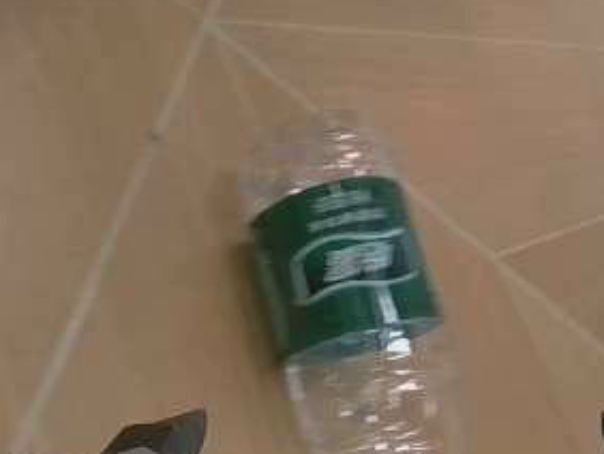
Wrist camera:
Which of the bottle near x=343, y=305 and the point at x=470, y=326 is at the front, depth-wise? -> the bottle near x=343, y=305
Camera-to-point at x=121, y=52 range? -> roughly 339 millimetres
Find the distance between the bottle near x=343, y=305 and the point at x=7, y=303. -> roughly 108 millimetres
